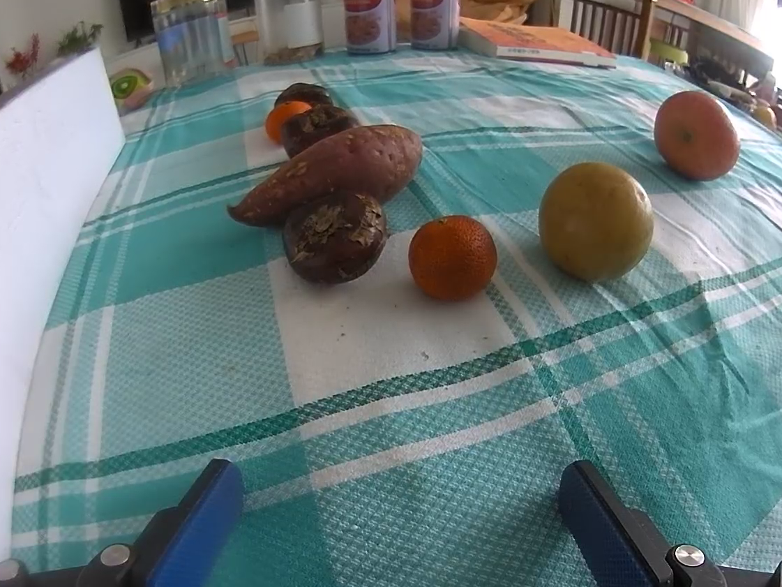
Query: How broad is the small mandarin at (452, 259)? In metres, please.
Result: 0.032 metres
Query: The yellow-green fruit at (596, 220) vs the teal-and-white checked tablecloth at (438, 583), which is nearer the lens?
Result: the teal-and-white checked tablecloth
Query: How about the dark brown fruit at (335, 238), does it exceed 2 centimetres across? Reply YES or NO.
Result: YES
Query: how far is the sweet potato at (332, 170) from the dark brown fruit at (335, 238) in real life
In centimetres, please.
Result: 4.3 centimetres
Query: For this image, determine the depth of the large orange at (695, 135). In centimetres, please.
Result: 21.5 centimetres
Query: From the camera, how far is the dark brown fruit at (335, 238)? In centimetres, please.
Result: 15.3 centimetres
